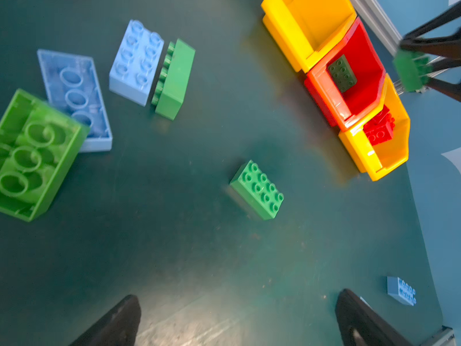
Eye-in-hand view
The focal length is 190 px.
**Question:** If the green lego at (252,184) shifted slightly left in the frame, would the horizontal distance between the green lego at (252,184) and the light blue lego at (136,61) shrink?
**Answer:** yes

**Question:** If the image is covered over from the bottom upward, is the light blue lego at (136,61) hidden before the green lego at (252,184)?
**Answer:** no

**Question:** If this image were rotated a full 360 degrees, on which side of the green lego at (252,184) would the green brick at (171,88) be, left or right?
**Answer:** left

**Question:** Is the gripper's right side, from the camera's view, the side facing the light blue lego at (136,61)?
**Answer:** no

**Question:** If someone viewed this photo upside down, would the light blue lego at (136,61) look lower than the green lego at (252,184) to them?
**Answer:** yes

